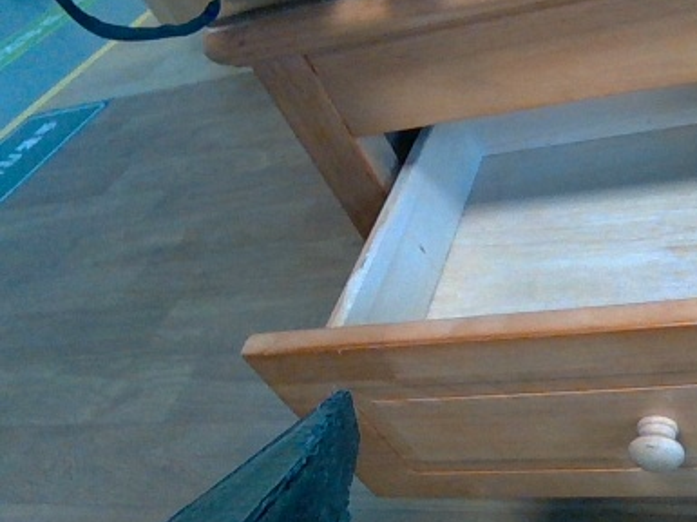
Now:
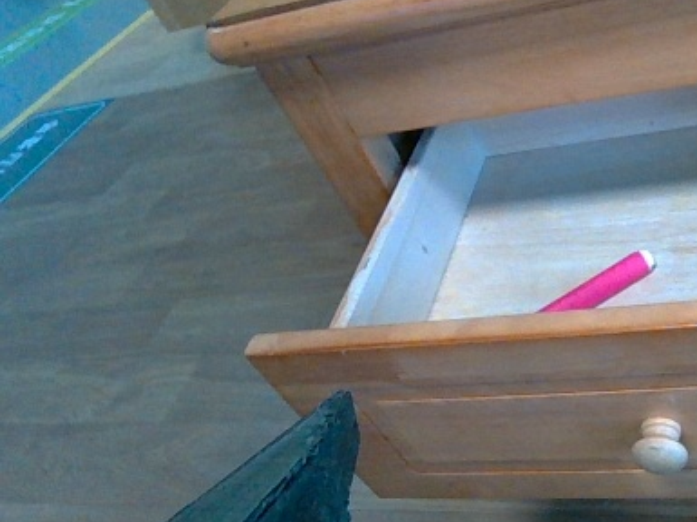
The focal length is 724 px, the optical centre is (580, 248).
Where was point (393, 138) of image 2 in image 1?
[390, 137]
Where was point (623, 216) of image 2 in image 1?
[620, 215]
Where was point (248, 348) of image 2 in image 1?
[245, 348]
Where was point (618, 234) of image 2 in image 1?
[615, 233]
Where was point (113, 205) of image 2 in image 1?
[111, 206]
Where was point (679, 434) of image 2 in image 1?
[676, 432]
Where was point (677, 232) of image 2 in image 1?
[675, 231]
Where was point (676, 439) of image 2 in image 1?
[673, 437]
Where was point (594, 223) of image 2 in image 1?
[592, 222]
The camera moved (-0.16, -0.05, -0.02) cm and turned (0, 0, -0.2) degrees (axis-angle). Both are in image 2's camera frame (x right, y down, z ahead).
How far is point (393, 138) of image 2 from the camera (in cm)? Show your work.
In image 1: (390, 137)
Lens distortion: small
Without the rotation = (390, 137) rotated by (0, 0, 0.2) degrees = (390, 136)
Disparity in x = 390 - 393 = -3 px, too small to triangulate
Depth by eye: about 48.7 cm
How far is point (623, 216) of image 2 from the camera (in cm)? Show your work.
In image 1: (620, 215)
Lens distortion: small
Without the rotation = (620, 215) rotated by (0, 0, 0.2) degrees = (620, 215)
Disparity in x = 620 - 623 = -3 px, too small to triangulate
Depth by eye: about 50.1 cm
